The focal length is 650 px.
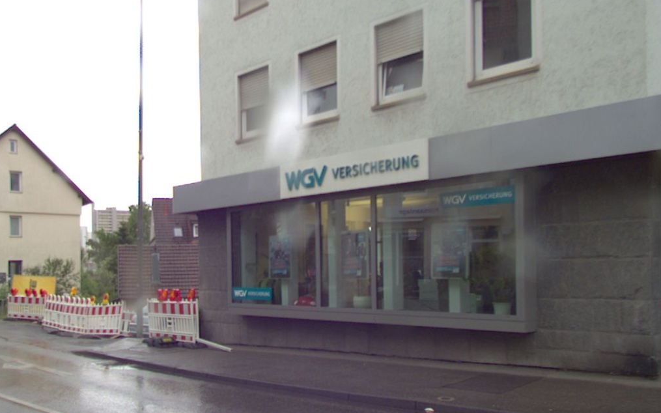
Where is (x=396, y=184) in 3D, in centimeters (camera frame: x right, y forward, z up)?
(107, 1153, 35)

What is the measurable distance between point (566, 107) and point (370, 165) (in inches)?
120

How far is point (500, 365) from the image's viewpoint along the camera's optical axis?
10682 mm

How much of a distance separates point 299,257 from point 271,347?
2.00 m

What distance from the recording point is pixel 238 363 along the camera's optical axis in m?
12.0

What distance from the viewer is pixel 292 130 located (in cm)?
1382

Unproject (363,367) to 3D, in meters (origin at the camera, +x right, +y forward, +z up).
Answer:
(0.54, 11.11, -2.64)

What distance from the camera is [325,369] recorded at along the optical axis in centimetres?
1100

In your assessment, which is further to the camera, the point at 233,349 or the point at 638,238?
the point at 233,349

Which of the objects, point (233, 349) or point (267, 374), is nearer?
point (267, 374)

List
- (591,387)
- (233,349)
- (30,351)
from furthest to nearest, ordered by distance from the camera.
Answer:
(30,351) → (233,349) → (591,387)

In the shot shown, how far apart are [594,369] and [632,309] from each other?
3.14 feet

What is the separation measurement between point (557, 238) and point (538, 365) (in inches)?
73.0

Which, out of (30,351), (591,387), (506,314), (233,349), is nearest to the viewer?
(591,387)

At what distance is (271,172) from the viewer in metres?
13.3

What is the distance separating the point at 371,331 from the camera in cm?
1224

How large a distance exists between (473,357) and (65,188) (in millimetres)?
37531

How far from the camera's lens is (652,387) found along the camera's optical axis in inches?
351

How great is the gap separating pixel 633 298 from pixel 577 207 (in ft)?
4.62

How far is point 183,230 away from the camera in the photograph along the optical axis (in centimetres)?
5308

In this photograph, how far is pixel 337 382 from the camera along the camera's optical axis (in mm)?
9916

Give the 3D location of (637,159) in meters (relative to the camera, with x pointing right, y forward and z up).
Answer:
(3.98, 9.67, 0.57)

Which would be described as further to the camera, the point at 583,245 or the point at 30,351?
the point at 30,351
